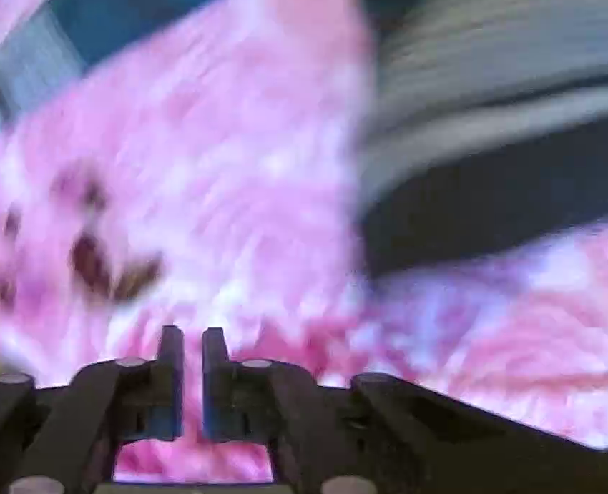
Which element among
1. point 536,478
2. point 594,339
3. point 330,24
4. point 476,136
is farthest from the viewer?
point 330,24

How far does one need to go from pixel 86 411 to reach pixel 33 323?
285 mm

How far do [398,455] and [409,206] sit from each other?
0.24m

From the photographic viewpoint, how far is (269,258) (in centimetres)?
31.3

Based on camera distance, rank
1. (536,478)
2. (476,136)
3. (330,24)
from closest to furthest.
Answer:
(536,478), (476,136), (330,24)

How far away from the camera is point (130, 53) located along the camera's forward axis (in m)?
0.38

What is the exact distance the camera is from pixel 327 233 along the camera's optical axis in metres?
0.31

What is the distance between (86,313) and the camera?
320mm

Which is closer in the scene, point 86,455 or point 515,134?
point 86,455

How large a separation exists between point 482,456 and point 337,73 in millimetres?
310

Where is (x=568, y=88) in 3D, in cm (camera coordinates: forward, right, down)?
(30.0, 17.4, -9.6)

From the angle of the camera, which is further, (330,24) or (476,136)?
(330,24)

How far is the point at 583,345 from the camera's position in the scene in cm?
26.6

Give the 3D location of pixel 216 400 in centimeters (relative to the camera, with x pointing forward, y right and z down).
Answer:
(10.6, -1.7, 3.2)

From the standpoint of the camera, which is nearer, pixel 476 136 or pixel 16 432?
pixel 16 432

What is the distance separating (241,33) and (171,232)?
160mm

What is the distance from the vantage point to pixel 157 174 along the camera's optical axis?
0.34m

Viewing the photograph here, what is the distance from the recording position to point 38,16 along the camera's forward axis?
16.51 inches

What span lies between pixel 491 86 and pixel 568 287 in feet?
0.43

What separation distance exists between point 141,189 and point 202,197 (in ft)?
0.15

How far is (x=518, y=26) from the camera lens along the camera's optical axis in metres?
0.32

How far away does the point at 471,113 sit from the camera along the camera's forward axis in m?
0.31

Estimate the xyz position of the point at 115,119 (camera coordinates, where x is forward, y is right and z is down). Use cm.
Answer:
(36.5, -13.7, -9.4)
